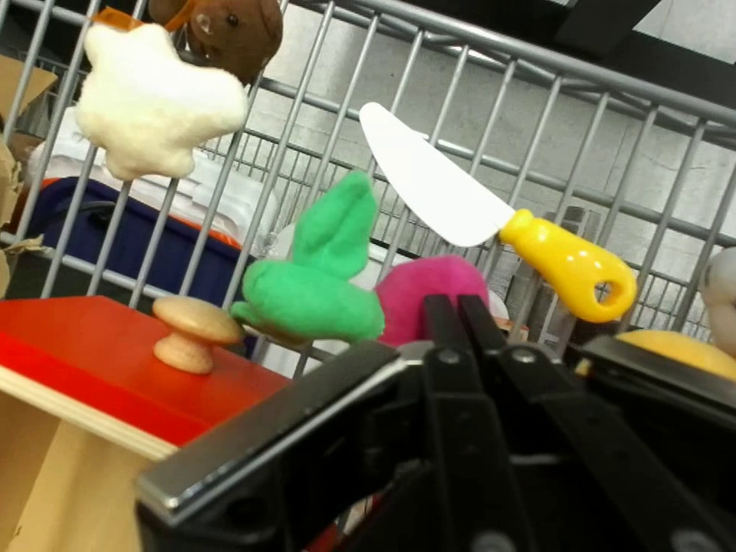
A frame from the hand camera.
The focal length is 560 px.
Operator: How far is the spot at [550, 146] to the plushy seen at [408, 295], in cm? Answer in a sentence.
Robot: The segment joining the spot at [550, 146] and the plushy seen at [408, 295] has a length of 85.0 cm.
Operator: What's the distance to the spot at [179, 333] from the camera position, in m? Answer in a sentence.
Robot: Relative to the camera, the spot at [179, 333] sits at a depth of 0.184 m.
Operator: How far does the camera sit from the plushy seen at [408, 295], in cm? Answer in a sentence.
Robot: Along the camera's viewing axis, the plushy seen at [408, 295] is 18.1 cm out.
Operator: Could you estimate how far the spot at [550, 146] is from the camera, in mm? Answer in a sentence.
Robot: Relative to the camera, the spot at [550, 146] sits at a depth of 946 mm.
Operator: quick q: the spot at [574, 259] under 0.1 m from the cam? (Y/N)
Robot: N.
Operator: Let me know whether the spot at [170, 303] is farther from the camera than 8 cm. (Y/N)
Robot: Y.
